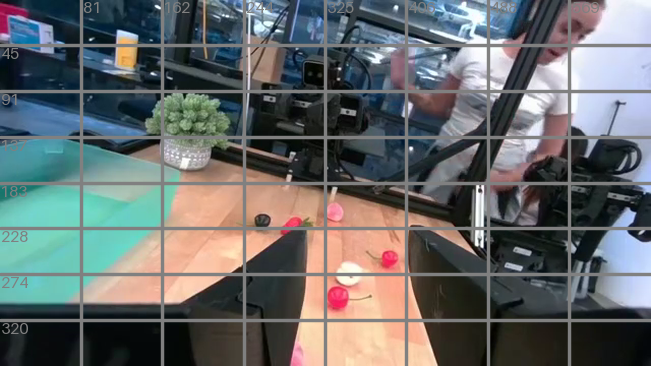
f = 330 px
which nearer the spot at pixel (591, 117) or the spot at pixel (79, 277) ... spot at pixel (79, 277)
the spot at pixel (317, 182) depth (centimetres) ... 76
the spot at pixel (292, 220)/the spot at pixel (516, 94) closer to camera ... spot at pixel (292, 220)
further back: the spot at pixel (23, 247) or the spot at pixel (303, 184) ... spot at pixel (303, 184)
